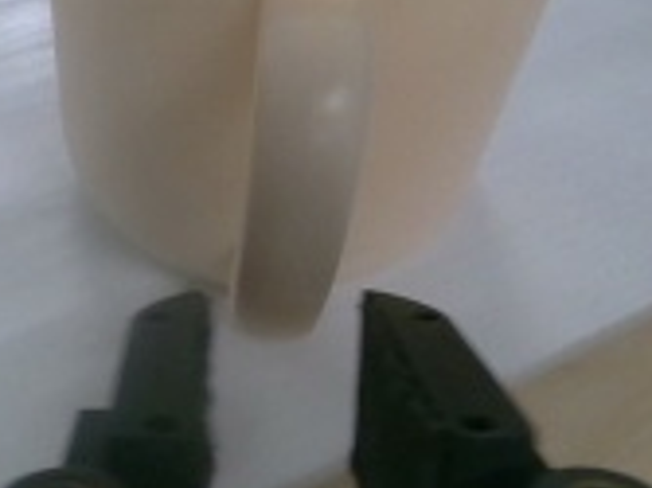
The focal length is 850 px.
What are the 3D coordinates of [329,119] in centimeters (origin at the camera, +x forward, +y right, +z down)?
(8.0, 0.0, -1.1)

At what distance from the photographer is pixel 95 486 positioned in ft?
0.23

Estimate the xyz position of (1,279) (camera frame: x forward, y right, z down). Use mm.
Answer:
(158, -63, 7)

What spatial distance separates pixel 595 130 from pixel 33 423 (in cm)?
14.1

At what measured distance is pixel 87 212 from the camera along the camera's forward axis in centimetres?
17.0

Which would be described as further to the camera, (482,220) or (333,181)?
(482,220)

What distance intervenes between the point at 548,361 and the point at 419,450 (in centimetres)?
9.8

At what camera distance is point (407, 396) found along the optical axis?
87 millimetres

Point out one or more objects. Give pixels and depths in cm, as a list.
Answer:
- mug [314, 1]: 8.7 cm

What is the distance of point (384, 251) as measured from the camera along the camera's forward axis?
0.17 meters

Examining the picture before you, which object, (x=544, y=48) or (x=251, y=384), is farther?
(x=544, y=48)

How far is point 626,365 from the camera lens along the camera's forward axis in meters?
0.19

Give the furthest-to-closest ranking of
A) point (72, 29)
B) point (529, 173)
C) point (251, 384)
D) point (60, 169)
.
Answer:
point (529, 173)
point (60, 169)
point (251, 384)
point (72, 29)

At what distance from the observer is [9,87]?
0.610ft

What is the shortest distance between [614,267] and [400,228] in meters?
0.05

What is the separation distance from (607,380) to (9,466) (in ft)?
0.41

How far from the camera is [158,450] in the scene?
0.244 ft

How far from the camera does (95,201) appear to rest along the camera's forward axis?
16.0 cm
